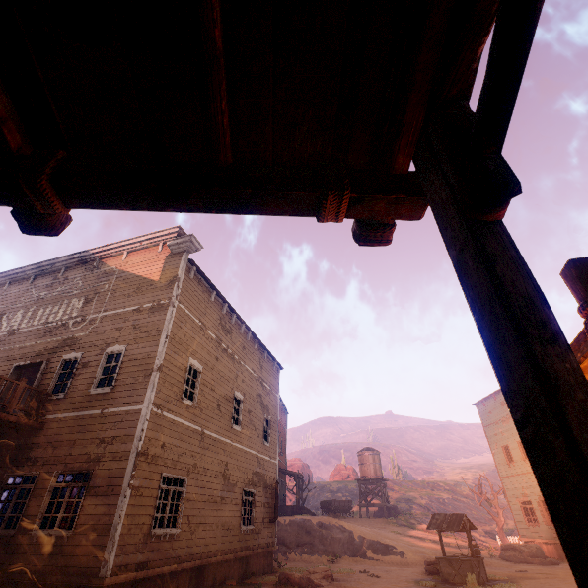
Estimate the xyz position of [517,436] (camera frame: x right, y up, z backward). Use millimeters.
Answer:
(17342, -11126, -24472)

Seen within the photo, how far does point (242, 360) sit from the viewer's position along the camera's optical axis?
16.7 meters

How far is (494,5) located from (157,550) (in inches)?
485

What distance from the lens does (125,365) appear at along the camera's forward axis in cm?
1076

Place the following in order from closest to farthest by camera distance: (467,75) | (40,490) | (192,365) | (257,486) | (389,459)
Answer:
(467,75) < (40,490) < (192,365) < (257,486) < (389,459)

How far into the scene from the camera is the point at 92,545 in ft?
25.3

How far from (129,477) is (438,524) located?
13175 mm

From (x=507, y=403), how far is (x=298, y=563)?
929 inches

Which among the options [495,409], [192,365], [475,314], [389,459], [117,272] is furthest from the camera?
[389,459]

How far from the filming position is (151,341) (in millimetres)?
11059

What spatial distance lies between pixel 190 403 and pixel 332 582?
9.73 metres

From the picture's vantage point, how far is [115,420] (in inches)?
378

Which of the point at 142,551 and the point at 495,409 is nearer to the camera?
the point at 142,551

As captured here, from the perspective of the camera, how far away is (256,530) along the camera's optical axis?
1473 centimetres

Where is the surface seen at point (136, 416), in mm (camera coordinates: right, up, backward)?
(-4810, -3754, -9468)

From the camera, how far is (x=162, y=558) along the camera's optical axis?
29.4 ft

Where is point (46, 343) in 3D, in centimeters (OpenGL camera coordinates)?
(-1008, -204, -1269)

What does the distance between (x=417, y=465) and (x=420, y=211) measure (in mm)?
88286

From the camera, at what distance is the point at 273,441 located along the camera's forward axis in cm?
1888

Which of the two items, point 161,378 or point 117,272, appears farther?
point 117,272

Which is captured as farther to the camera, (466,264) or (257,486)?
(257,486)

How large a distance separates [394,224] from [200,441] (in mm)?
12406

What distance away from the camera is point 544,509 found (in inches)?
858
